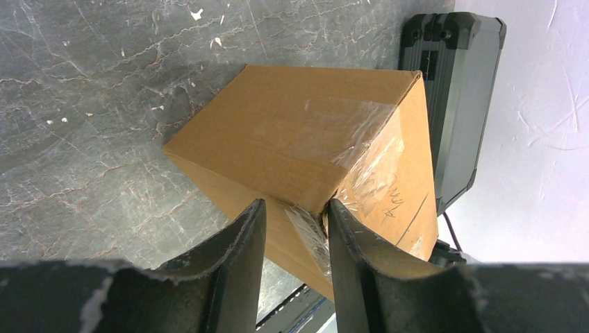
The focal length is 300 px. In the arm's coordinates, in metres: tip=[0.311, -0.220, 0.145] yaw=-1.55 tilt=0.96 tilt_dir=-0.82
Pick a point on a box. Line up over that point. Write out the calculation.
Box: at (308, 135)
Going straight down, the gripper lands at: (295, 204)
Gap right in the picture ≈ 0.027 m
Gap up in the picture ≈ 0.028 m
Picture right, in the arm's axes = (cos(yaw), sin(yaw)) = (cos(-1.55), sin(-1.55)) = (0.021, -1.000)
Picture up, in the arm's axes = (-sin(yaw), cos(yaw)) = (1.000, 0.021)
Move = gap right * picture right + gap up * picture up = 0.027 * (0.021, -1.000) + 0.028 * (1.000, 0.021) = (0.029, -0.026) m
New position = tip + move = (0.311, -0.220) + (0.029, -0.026) = (0.340, -0.246) m
Distance to move = sqrt(0.029^2 + (-0.026)^2) = 0.039 m
Already lined up (within 0.02 m)? 0.039 >= 0.02, so no
